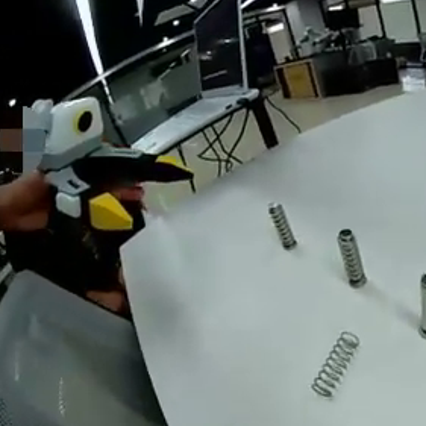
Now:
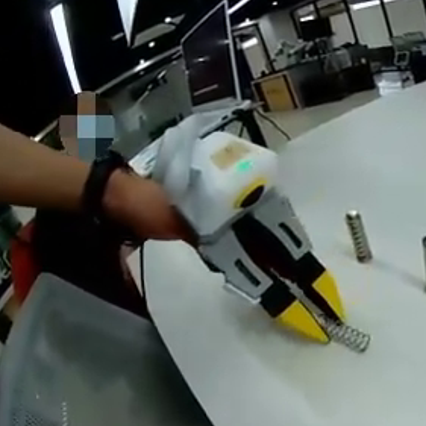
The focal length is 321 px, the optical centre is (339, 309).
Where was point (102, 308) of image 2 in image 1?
[82, 308]
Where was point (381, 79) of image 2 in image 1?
[405, 75]
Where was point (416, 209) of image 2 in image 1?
[421, 228]
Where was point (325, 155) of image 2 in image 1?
[333, 154]
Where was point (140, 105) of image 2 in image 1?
[161, 82]
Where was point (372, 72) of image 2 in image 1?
[397, 66]
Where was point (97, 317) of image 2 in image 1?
[76, 319]
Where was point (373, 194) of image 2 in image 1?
[377, 205]
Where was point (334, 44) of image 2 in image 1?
[360, 36]
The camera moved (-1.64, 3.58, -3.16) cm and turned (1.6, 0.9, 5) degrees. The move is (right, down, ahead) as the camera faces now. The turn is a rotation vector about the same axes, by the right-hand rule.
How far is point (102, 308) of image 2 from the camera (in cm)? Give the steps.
In image 1: (82, 308)
Lens distortion: too large to triangulate
Depth by eye ≈ 32.0 cm
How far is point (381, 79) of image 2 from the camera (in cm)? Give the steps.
In image 1: (405, 75)
Lens distortion: too large to triangulate
Depth by eye ≈ 422.1 cm
